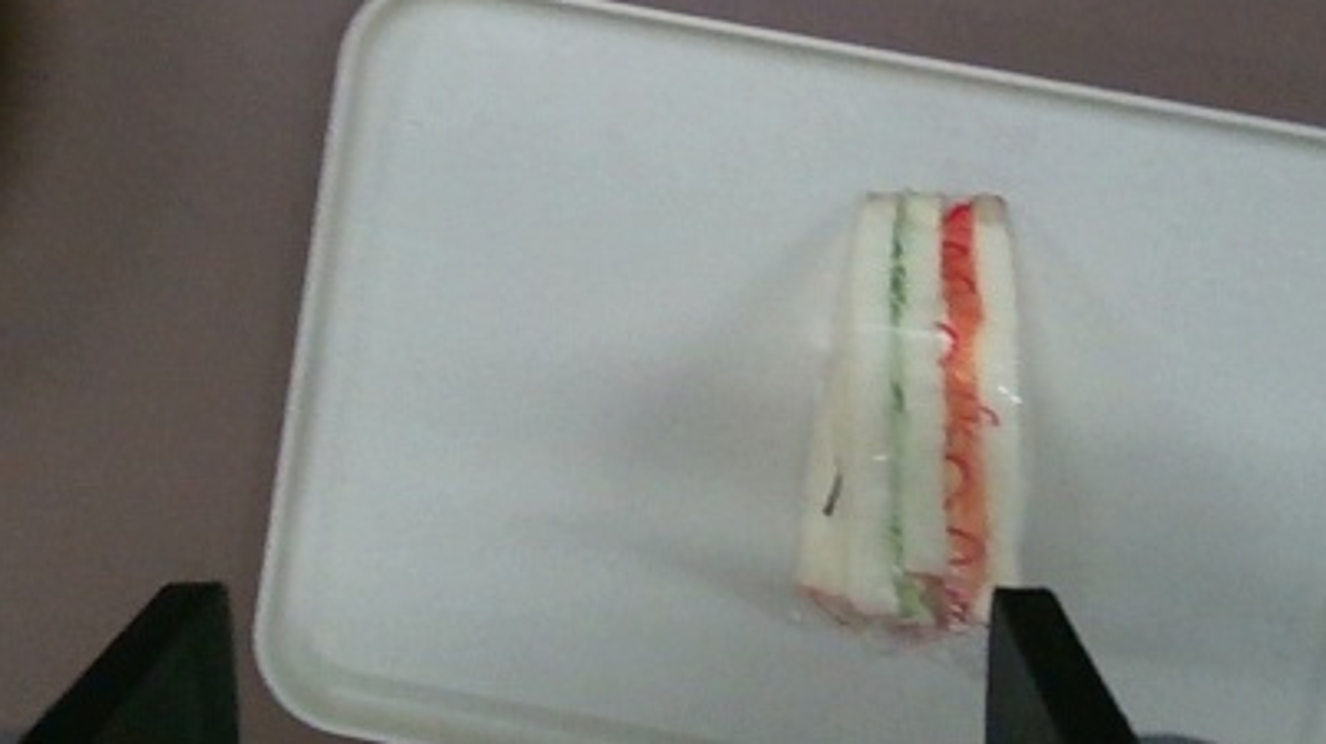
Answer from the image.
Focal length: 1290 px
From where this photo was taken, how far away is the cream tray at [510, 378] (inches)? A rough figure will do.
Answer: 17 in
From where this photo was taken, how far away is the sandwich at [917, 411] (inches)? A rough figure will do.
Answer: 15 in
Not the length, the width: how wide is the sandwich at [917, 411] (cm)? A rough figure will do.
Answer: 6 cm
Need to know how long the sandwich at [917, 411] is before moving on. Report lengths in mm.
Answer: 131 mm
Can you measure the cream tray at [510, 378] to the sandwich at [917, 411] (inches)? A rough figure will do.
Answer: 6 in
